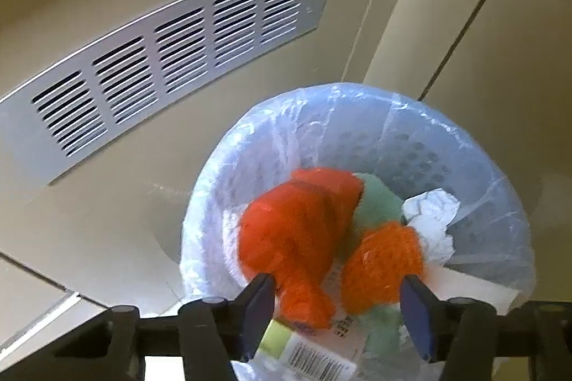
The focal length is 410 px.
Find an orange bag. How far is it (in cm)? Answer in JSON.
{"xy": [293, 229], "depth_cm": 25.1}
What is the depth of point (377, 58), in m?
0.43
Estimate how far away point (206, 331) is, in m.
0.08
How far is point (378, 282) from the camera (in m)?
0.27
